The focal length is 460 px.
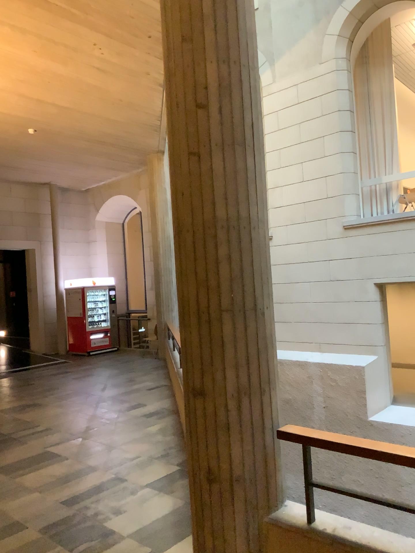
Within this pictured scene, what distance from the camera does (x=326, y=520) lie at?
2240 millimetres

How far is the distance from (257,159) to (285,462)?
1.65 meters

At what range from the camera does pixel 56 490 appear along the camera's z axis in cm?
385

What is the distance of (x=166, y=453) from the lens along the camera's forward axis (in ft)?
14.9

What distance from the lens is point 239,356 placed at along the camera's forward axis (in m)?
2.36

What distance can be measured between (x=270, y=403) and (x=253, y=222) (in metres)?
0.98

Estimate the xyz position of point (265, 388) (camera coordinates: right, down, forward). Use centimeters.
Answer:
(31, 62, 242)

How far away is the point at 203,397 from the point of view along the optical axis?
7.88ft

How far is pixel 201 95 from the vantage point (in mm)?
2400

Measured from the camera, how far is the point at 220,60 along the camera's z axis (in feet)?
7.86

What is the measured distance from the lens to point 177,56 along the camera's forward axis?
8.00 ft

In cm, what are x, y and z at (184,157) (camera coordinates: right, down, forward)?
(-12, -60, 244)

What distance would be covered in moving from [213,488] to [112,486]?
185 cm

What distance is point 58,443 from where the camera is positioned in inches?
196

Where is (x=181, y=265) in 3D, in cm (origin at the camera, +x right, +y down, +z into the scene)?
(-13, -3, 245)

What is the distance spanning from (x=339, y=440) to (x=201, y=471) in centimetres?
74

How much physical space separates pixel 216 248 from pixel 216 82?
2.83 ft

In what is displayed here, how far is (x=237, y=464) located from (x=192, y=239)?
3.85ft
